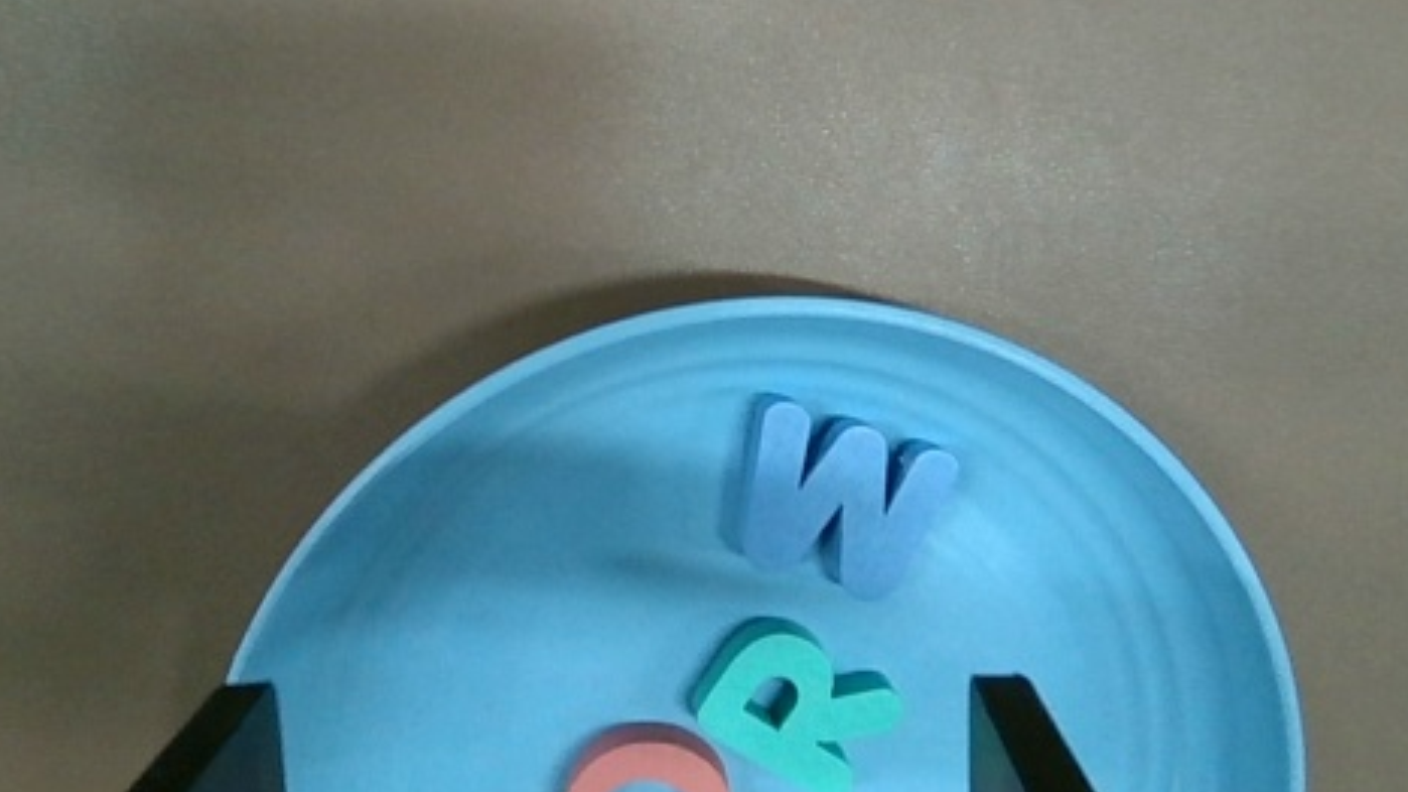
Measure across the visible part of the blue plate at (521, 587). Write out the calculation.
Actual size ≈ 18.1 cm
Edge pixels: (243, 643), (1282, 643)
Size in pixels = 1282 - 243 = 1039 px
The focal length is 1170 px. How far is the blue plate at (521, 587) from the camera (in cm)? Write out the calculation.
Distance from the camera = focal length * actual size / size in pixels = 1170 * 18.1 / 1039 = 20.4 cm
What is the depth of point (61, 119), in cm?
20.3
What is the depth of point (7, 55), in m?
0.20
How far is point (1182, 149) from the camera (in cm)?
22.4
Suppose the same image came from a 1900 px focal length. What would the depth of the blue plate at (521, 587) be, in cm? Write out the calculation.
Distance from the camera = focal length * actual size / size in pixels = 1900 * 18.1 / 1039 = 33.1 cm
